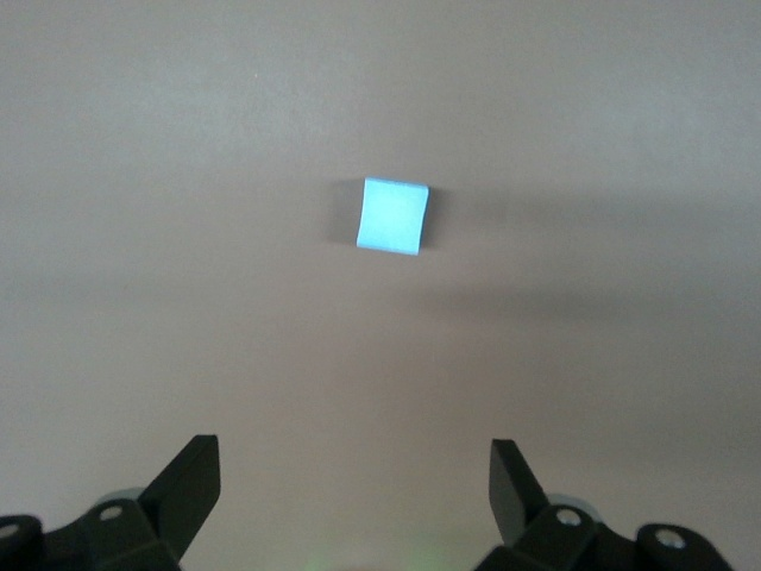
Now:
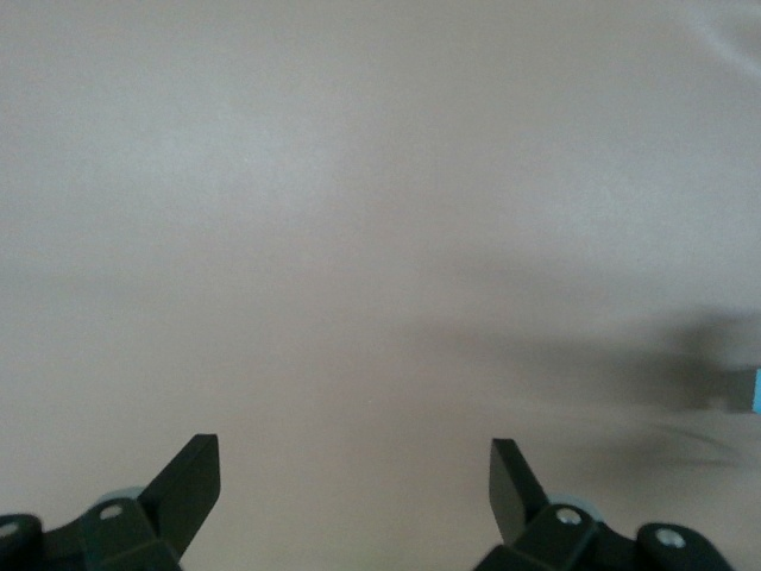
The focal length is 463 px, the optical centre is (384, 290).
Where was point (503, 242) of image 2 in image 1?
[590, 147]
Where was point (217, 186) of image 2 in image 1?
[223, 111]
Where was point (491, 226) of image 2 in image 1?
[574, 128]
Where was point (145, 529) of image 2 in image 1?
on the gripper
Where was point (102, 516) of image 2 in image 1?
on the gripper
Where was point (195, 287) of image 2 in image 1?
[214, 240]
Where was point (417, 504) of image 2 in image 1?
hidden
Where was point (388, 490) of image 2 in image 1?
[461, 457]
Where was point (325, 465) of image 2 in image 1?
[386, 434]
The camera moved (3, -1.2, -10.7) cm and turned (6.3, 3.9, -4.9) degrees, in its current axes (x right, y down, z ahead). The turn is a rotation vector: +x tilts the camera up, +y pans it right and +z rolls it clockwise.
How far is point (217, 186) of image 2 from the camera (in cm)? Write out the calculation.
Same point in image 1: (223, 111)
Lens distortion: small
With the camera's turn undone = (223, 111) rotated by (-6.3, -3.9, 4.9) degrees = (207, 150)
Disparity in y = 150 - 186 = -36 px
Pixels from centre = 150 - 290 = -140 px
Depth = (focal length × move down - pixels from centre × move ahead) / disparity = (463 × (-1.2) - (-140) × (-10.7)) / (-36) = (-555.6 - 1498) / (-36) = -2053.6 / (-36) = 57.0 cm
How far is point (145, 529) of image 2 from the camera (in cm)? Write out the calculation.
Same point in image 1: it moves with the camera, so can't triangulate
Estimated depth ≈ 9.8 cm
